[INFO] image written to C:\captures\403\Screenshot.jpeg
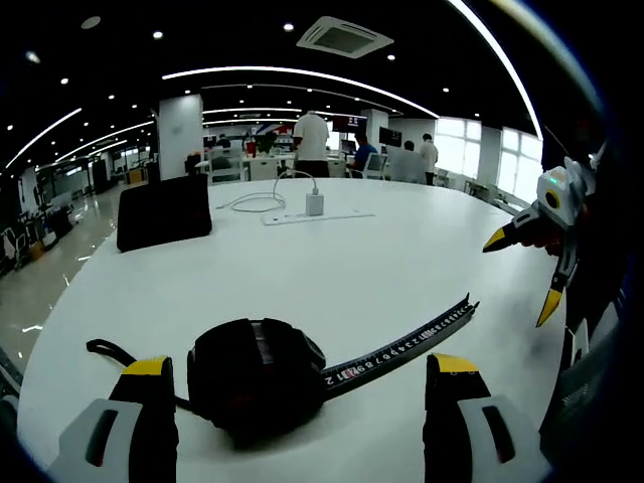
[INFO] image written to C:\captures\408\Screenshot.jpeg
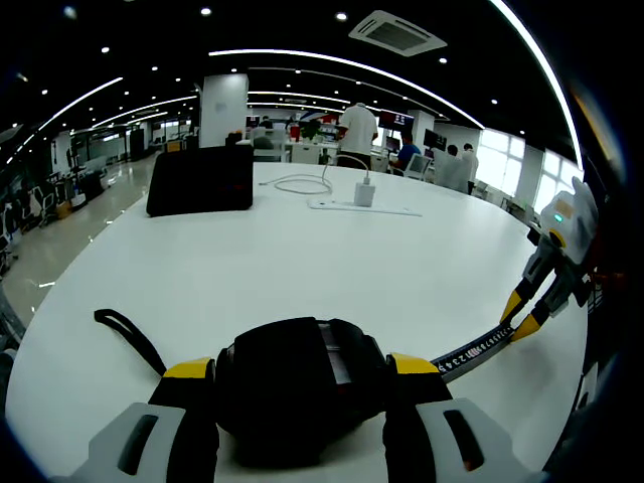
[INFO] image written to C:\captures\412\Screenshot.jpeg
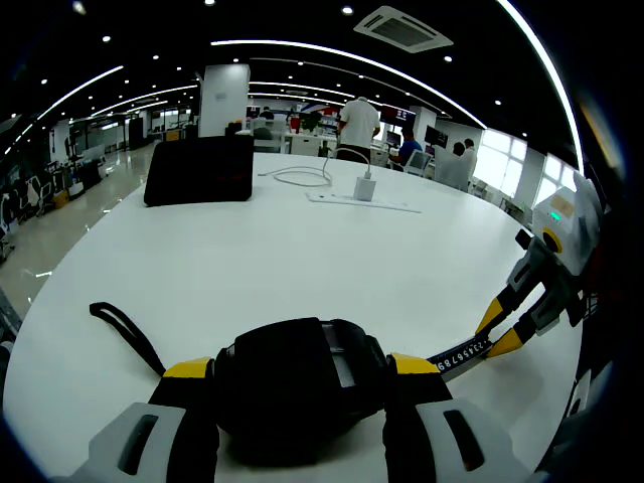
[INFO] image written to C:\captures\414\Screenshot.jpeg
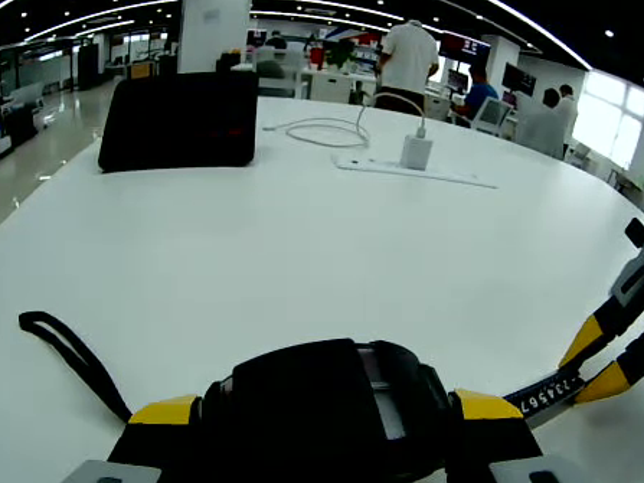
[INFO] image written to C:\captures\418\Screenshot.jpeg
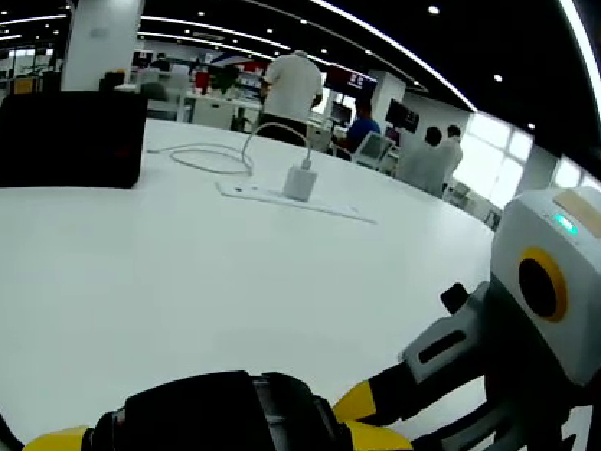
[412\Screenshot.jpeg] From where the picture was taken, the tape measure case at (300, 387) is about 5.8 cm away.
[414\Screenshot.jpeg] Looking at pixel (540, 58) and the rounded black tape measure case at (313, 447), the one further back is pixel (540, 58).
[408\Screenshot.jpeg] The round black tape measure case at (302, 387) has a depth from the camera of 6.1 cm.
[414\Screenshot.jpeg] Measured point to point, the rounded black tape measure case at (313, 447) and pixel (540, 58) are 762.2 cm apart.
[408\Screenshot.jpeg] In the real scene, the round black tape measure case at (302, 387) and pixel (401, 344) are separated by 14.7 cm, point to point.
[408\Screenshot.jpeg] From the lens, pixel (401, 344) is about 17.2 cm away.
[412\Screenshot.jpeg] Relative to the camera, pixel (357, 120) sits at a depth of 254.7 cm.
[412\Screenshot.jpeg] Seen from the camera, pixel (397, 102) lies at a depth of 493.9 cm.
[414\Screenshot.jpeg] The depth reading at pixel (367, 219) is 31.2 cm.
